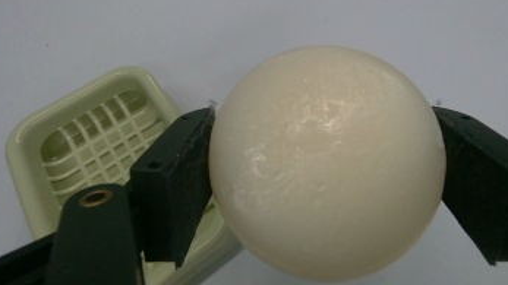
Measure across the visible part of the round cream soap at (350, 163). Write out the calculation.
Physical size ≈ 5.9 cm
Opposite edges: (210, 163), (444, 163)
Apparent size = 444 - 210 = 234 px
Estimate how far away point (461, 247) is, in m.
0.170
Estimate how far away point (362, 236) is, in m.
0.069
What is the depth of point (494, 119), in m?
0.204
